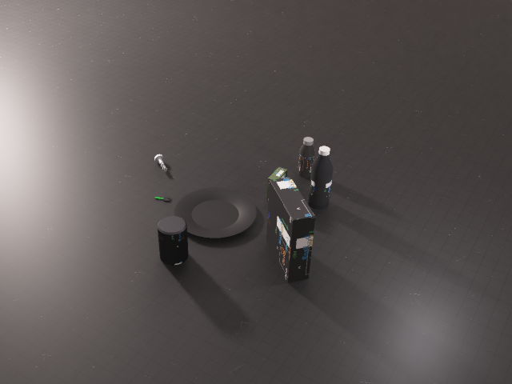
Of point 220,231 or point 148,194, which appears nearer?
point 220,231

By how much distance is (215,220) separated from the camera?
5.676 ft

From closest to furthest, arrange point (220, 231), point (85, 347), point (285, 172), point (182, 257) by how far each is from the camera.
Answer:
1. point (85, 347)
2. point (182, 257)
3. point (220, 231)
4. point (285, 172)

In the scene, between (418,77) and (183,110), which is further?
(418,77)

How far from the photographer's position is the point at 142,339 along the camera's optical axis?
138.2 cm

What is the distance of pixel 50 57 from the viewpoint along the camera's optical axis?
2.592 meters

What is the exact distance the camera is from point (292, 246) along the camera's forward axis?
4.822 feet

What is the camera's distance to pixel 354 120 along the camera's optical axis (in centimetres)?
223.0

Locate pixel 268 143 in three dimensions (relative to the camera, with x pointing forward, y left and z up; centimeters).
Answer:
(208.1, -4.2, 16.4)

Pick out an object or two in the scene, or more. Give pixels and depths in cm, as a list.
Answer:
- bottle [306, 158]: 187.8 cm

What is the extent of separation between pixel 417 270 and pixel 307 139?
0.522 metres

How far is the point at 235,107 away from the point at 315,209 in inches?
25.92

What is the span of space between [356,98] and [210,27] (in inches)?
36.15

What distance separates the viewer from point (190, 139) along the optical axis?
6.847ft

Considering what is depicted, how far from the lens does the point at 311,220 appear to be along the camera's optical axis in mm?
1441

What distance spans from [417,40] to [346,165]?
117.2 centimetres

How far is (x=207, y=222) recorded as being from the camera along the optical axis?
172.0 centimetres

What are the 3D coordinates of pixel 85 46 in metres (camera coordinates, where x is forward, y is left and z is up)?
(2.691, 0.749, 0.637)
